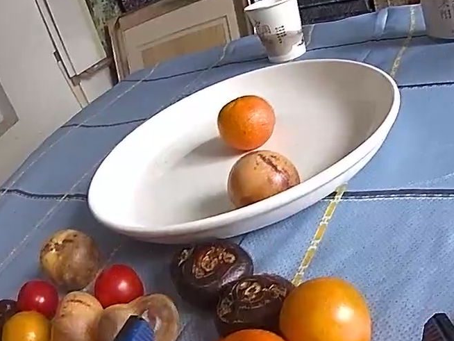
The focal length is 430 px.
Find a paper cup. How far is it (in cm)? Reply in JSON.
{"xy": [273, 15], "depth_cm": 51.4}
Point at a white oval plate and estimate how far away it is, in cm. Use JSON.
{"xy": [157, 188], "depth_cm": 34.5}
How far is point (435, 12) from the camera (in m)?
0.438
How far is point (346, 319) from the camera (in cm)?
16.6
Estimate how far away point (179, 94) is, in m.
0.577
